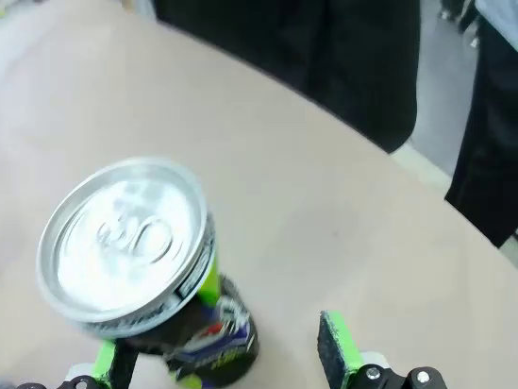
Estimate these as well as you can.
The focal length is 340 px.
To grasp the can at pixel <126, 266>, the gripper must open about 4.7 centimetres.
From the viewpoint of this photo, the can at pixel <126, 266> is 9.1 centimetres away.
